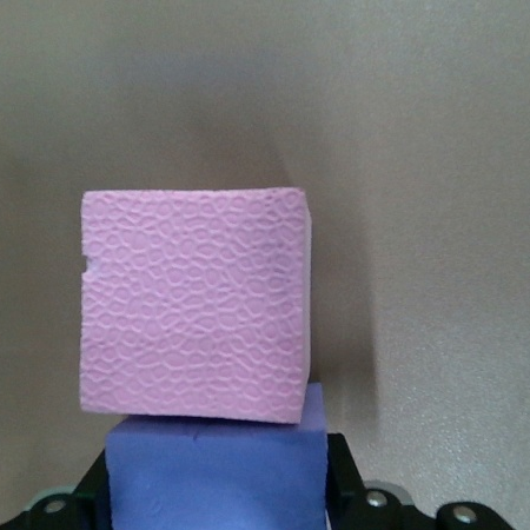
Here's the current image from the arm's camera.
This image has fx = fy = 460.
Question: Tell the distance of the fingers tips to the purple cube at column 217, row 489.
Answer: 4.5 cm.

